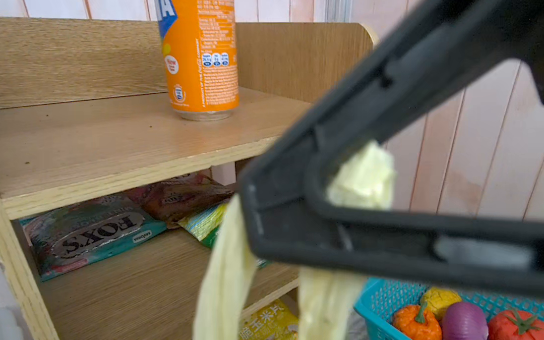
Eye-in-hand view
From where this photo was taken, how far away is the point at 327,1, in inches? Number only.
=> 27.2
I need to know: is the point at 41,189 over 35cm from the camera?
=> No
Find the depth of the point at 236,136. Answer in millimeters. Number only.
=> 279
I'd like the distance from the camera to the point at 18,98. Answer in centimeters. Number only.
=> 38.2
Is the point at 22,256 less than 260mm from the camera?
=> Yes
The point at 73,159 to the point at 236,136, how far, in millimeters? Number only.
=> 113
